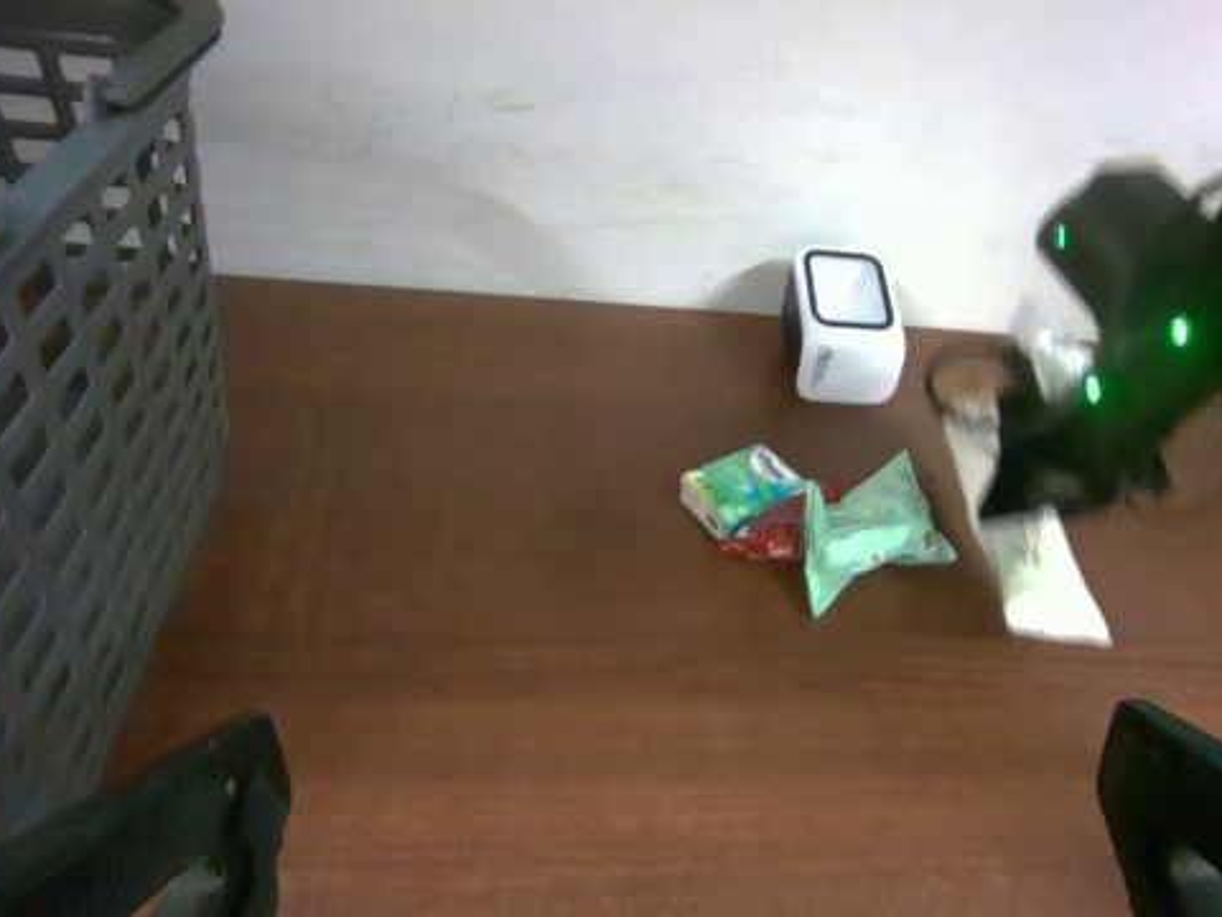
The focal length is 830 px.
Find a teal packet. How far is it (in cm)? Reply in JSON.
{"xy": [869, 533], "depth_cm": 55.1}
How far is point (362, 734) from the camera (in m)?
0.428
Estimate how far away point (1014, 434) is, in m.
0.488
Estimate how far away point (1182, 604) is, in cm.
59.4
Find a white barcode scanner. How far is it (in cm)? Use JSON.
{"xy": [841, 322], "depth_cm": 69.0}
